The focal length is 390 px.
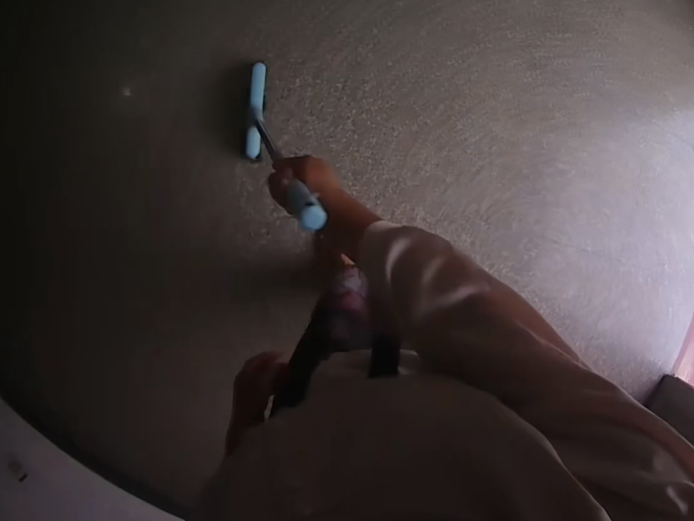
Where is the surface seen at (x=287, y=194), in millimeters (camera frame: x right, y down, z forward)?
(-76, -79, 475)

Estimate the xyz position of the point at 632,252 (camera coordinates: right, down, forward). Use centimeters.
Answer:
(113.8, 0.7, 125.5)

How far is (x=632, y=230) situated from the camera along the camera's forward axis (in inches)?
48.60

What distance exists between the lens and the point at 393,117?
1.219m

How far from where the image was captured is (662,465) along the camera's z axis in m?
0.136

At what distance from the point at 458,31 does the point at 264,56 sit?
2.306 feet

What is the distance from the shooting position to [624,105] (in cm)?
114.4

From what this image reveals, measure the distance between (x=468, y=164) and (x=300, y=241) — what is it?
62.4 cm

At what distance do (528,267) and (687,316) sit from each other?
3.242ft

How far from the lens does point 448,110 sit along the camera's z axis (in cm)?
120.3

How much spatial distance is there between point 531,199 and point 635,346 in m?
0.877

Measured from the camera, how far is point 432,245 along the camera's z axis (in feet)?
1.270

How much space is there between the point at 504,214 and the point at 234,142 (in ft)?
3.210

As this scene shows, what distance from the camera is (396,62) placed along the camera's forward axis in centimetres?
118.7

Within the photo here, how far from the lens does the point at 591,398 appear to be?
0.199 m

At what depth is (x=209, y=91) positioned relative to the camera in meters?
1.296

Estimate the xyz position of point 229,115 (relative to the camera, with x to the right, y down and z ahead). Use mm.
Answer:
(-433, -486, 1262)

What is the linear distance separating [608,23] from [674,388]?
5.689ft
